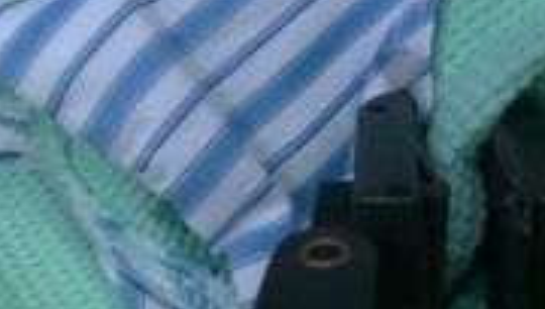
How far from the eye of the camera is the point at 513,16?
0.287ft

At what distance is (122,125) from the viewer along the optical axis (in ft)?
0.319

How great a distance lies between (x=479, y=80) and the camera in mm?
86

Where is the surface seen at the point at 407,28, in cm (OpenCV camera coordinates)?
(2.0, -1.9, 9.5)

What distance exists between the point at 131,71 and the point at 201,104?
1.1cm

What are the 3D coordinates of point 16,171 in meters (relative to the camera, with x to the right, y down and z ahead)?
(-0.040, 0.002, 0.114)

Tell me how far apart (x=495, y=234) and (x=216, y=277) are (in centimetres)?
4.1

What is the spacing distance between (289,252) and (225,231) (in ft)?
0.096

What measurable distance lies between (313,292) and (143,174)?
0.133 ft

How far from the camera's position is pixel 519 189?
72mm

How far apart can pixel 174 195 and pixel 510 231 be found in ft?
0.153

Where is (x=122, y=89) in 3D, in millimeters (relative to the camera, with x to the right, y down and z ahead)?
(-21, -9, 98)

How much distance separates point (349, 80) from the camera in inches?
3.92

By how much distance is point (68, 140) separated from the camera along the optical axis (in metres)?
0.107

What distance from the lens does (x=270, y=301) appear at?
63 mm

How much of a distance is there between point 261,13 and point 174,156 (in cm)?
2.6

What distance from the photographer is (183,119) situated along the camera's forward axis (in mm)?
97

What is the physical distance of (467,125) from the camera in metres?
0.085

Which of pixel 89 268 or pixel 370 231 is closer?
pixel 370 231

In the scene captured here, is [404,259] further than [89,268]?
No

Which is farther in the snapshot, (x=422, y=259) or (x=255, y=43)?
(x=255, y=43)
